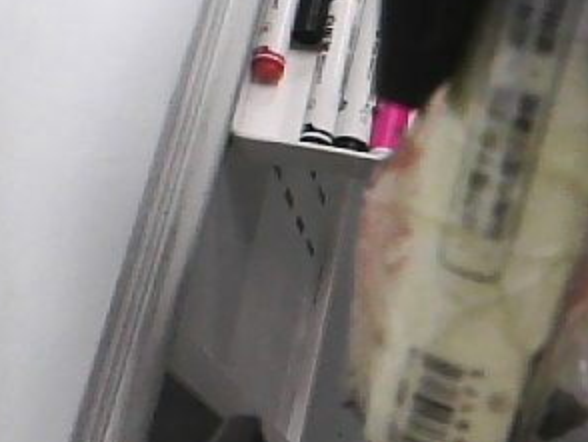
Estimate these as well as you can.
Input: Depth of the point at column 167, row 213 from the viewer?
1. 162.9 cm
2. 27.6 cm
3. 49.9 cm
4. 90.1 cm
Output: 2.
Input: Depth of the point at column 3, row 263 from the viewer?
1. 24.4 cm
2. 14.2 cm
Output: 1.
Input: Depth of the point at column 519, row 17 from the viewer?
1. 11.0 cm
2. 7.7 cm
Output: 2.
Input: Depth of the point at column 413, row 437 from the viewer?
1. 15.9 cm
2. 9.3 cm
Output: 2.
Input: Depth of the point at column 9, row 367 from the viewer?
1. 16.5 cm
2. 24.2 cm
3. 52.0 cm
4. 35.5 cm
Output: 2.
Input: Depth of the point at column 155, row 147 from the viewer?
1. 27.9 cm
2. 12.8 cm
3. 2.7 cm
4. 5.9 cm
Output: 1.
